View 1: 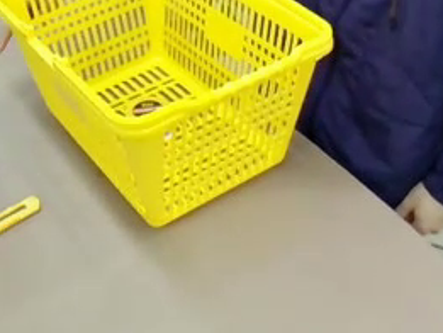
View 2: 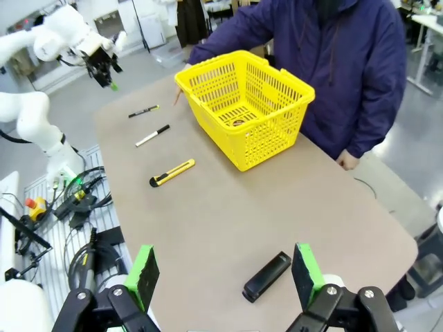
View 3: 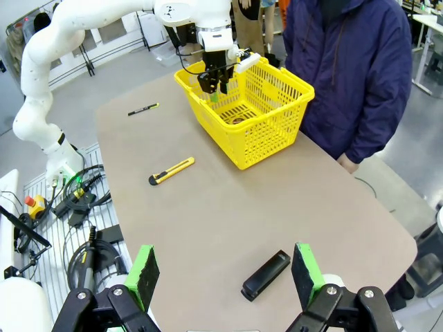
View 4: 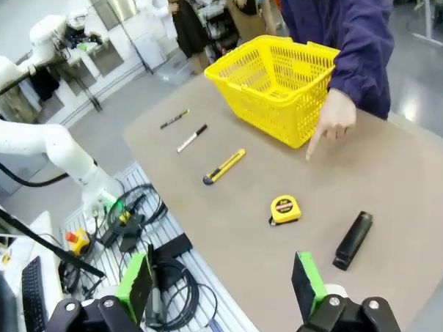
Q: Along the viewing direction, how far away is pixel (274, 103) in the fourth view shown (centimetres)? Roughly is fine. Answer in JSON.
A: {"value_cm": 55}
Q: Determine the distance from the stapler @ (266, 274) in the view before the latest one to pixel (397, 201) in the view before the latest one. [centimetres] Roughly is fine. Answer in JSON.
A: {"value_cm": 159}
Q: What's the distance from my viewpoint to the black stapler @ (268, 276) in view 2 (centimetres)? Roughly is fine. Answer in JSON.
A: {"value_cm": 46}
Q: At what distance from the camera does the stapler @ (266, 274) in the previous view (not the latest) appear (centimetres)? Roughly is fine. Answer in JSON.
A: {"value_cm": 45}
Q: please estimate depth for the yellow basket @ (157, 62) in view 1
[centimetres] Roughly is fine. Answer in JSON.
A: {"value_cm": 89}
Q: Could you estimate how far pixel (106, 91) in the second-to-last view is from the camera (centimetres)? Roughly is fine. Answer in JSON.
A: {"value_cm": 299}
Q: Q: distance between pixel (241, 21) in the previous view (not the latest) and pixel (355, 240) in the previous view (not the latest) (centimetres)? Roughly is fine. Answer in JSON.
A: {"value_cm": 206}
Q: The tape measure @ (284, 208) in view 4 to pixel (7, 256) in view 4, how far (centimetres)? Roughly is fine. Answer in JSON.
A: {"value_cm": 139}
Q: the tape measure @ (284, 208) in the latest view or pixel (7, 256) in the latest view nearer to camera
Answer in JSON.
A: {"value": "tape measure @ (284, 208) in the latest view"}
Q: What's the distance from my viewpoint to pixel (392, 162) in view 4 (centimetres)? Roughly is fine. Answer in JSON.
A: {"value_cm": 55}
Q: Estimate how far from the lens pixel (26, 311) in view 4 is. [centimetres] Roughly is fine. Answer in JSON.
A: {"value_cm": 70}
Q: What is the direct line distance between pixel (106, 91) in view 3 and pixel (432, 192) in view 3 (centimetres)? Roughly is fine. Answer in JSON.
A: {"value_cm": 374}
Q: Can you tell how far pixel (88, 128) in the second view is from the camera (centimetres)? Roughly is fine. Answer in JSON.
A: {"value_cm": 253}
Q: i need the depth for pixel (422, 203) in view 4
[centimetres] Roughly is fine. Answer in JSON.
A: {"value_cm": 45}
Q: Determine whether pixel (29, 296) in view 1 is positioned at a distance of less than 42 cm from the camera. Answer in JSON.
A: {"value": false}
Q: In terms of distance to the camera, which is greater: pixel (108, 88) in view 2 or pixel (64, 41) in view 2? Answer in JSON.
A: {"value": "pixel (108, 88) in view 2"}
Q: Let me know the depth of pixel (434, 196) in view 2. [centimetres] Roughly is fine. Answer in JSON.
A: {"value_cm": 146}
